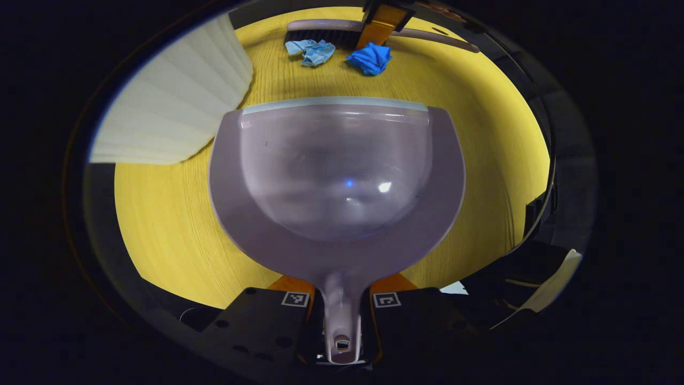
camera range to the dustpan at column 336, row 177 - 6 in
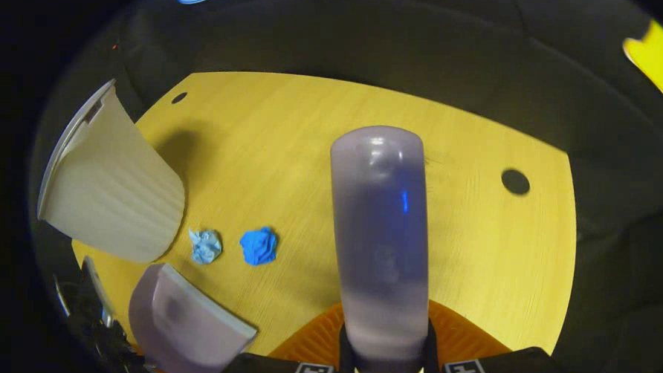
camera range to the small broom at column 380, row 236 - 3 in
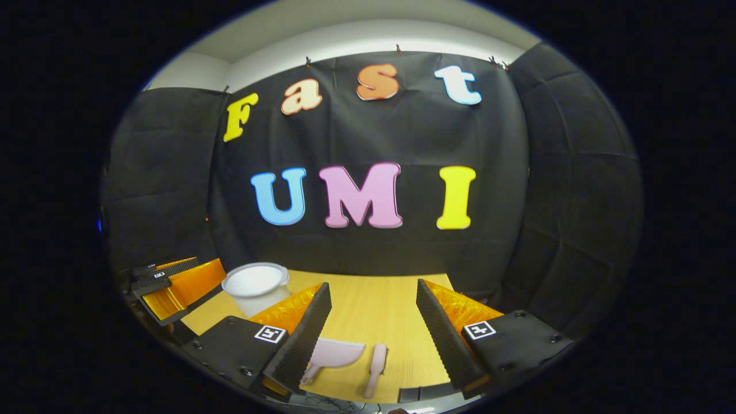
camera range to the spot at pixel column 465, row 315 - 3 in
